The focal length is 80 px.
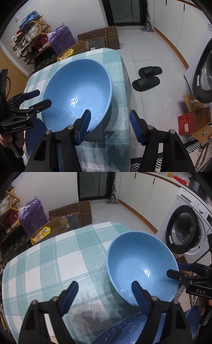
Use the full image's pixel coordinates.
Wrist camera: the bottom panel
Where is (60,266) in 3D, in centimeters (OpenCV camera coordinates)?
(-13.0, 1.8, 20.9)

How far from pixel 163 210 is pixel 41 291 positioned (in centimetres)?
129.2

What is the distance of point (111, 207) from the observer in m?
1.34

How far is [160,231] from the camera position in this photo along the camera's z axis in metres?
0.82

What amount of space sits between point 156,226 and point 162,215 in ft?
0.65

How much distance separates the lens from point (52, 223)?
571 mm

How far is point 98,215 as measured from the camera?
114.0 cm

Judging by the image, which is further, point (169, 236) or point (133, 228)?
point (133, 228)

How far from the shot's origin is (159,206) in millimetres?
716

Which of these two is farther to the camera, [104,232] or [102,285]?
[104,232]

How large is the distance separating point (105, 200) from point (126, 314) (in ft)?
6.13

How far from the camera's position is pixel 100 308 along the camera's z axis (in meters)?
0.17

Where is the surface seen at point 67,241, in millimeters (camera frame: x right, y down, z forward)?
(-130, -62, 253)

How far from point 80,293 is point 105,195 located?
6.039ft

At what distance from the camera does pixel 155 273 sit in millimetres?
190

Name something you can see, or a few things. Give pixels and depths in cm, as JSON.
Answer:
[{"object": "glossy light-blue ceramic bowl", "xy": [140, 263], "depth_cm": 21.7}, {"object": "desk", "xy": [50, 264], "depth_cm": 20.7}]

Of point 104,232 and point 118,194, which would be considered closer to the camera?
point 104,232

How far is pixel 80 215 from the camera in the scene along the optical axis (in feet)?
2.67
